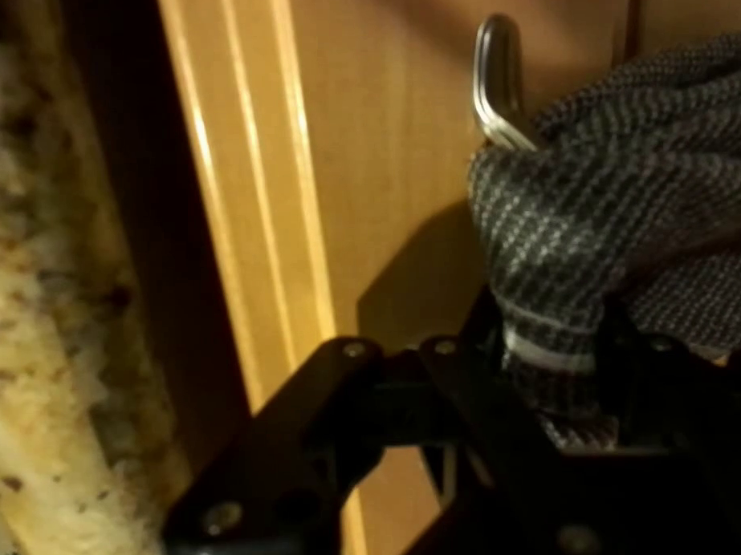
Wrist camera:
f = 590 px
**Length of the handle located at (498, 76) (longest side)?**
About 3.2 cm

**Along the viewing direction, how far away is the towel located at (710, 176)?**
About 13.8 cm

